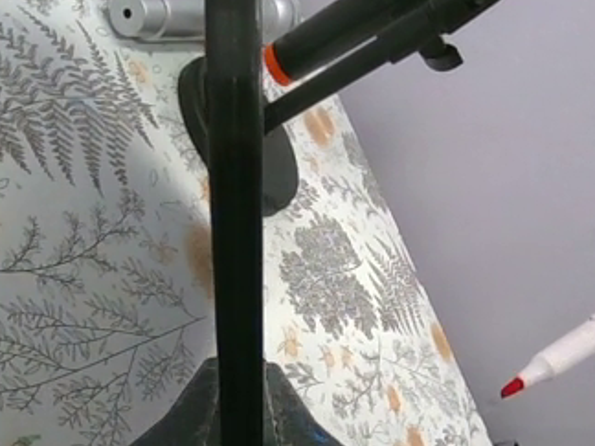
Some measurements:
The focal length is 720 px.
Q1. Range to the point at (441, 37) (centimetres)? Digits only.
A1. 44.2

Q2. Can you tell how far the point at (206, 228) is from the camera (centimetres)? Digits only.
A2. 41.3

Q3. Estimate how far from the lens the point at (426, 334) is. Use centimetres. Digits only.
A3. 67.7

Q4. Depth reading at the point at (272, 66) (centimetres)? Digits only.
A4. 53.1

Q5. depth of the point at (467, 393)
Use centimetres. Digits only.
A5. 70.9

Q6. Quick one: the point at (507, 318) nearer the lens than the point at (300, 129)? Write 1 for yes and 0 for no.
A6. 0

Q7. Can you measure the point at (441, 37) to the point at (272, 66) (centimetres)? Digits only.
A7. 13.6

